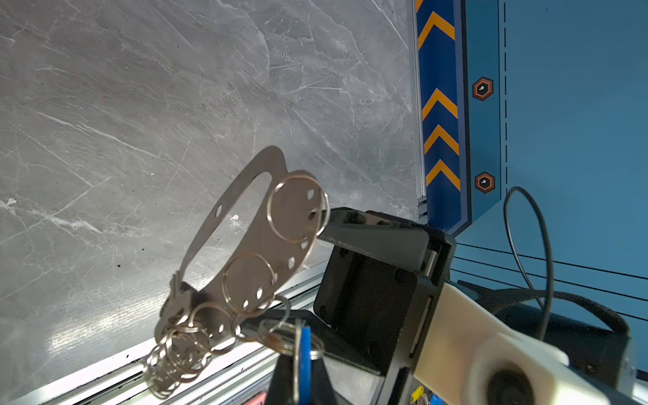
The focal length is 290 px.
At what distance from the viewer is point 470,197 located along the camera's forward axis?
756mm

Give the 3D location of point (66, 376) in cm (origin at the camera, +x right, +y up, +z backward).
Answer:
(-30.3, -19.2, -32.4)

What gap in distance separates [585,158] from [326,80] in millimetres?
502

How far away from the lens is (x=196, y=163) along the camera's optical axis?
0.40 metres

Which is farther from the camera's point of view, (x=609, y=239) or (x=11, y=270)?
(x=609, y=239)

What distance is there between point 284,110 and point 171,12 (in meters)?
0.20

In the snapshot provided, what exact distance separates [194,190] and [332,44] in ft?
1.14

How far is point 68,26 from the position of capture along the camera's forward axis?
0.985 feet

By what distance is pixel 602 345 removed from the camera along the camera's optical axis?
17.0 cm

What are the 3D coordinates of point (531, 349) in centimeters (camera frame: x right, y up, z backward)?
(7.8, -5.2, -12.0)

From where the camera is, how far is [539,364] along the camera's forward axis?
0.11 m

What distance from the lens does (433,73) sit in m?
0.76

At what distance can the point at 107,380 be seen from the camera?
1.165ft

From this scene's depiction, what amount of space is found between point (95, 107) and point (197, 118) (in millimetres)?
116

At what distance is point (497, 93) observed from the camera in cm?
66.9

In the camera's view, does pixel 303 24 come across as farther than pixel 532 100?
No

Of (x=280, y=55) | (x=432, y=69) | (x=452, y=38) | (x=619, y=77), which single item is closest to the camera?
(x=280, y=55)
